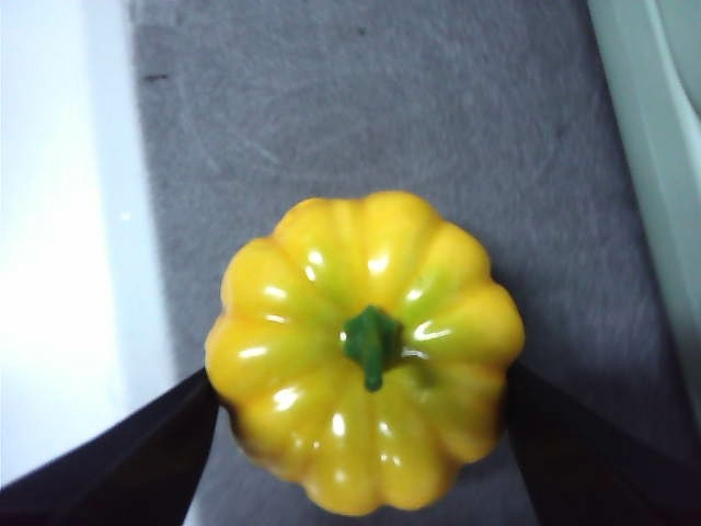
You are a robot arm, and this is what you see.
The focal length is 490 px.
Euclidean distance to the pumpkin @ (364, 349) from fingertips: 0.031 meters
